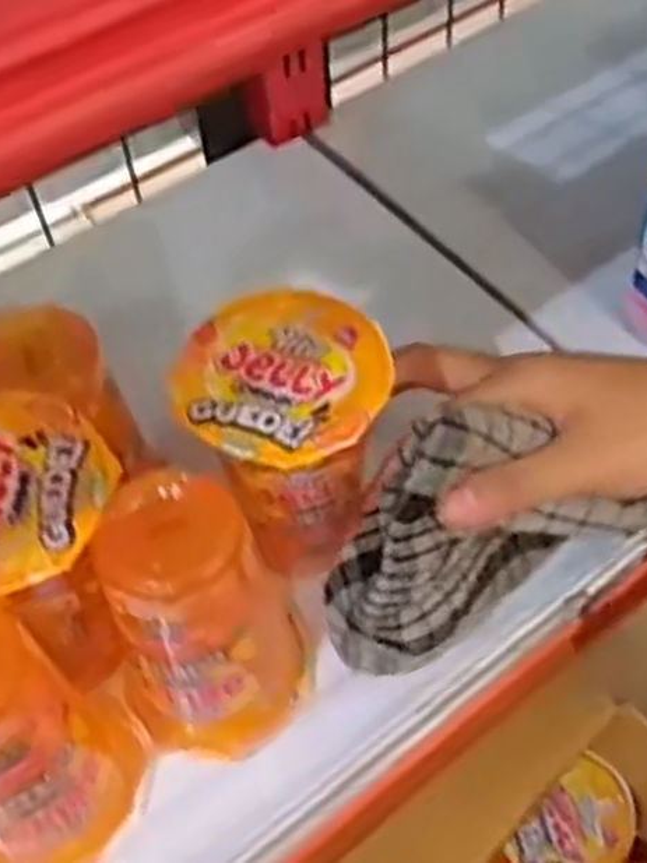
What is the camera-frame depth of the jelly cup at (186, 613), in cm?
35.6
